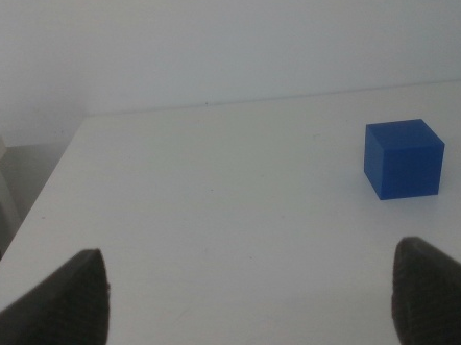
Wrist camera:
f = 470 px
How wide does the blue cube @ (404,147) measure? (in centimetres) Approx. 6.6 cm
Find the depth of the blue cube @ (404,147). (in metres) Approx. 0.377 m
